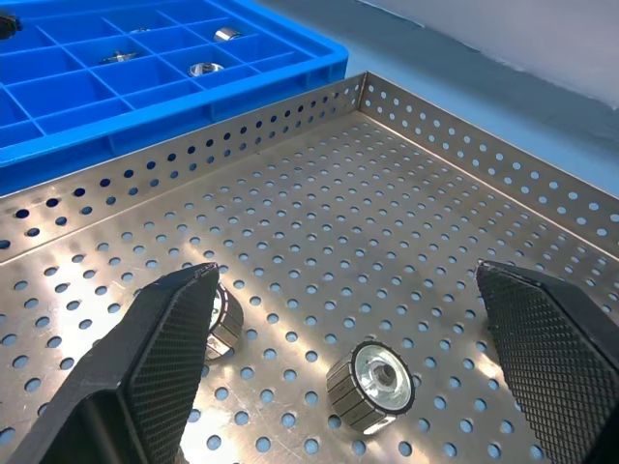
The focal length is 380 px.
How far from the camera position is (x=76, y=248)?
0.815ft

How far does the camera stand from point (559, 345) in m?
0.07

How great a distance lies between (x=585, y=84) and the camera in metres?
0.54

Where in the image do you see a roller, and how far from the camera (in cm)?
[374,384], 17.8 cm

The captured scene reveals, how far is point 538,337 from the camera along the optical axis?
7.7cm

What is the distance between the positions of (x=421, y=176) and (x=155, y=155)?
0.23 m

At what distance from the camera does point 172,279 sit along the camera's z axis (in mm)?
84

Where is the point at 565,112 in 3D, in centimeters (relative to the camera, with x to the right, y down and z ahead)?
(35.2, -15.2, 50.3)

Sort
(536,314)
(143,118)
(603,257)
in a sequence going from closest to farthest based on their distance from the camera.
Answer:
1. (536,314)
2. (143,118)
3. (603,257)

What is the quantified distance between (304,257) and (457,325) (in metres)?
0.11

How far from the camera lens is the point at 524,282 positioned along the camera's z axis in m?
0.08

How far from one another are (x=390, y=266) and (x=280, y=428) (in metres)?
0.14

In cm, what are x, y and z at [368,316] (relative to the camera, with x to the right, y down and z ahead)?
(4.3, 5.7, 24.4)

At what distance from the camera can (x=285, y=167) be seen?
0.34 metres

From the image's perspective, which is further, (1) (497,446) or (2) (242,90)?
(2) (242,90)

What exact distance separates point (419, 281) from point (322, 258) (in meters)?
0.07

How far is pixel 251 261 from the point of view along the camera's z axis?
262mm

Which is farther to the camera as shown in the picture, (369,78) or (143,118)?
(369,78)
